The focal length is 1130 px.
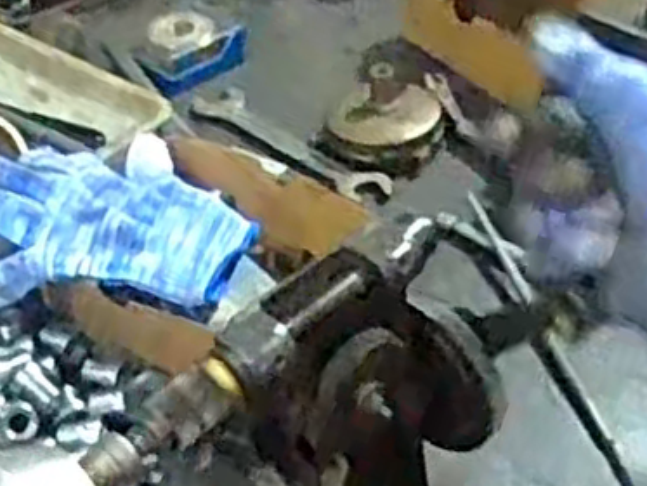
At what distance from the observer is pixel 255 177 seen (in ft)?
2.25

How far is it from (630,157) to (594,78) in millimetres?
33

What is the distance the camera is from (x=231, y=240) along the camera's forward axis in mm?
622

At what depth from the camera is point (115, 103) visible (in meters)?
0.73

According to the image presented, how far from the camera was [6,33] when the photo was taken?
0.79 m

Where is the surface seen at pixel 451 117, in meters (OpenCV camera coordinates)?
(0.088, -0.086, 0.792)

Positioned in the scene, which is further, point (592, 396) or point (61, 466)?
point (592, 396)

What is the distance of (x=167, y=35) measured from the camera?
848 mm

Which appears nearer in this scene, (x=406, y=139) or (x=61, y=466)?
(x=61, y=466)

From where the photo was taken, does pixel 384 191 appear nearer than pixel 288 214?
No

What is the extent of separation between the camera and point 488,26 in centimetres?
80.1

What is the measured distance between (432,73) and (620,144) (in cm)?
38.7

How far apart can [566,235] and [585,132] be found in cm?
4.0

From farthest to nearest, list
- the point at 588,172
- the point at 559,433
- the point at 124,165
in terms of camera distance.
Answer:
the point at 124,165 > the point at 559,433 > the point at 588,172

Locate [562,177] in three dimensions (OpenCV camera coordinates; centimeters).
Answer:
(9.2, -2.5, 44.5)

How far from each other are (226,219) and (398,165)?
6.52 inches

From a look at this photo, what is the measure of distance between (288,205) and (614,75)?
0.27 metres

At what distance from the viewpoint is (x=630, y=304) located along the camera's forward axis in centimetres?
44.3

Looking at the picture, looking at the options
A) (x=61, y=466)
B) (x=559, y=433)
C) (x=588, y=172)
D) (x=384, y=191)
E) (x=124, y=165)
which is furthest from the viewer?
(x=384, y=191)

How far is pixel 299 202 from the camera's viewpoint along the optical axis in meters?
0.66

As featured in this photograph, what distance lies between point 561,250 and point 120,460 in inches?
7.62

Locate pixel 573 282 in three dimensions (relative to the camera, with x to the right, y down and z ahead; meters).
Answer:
(0.097, 0.015, 0.446)

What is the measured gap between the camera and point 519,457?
56.8cm
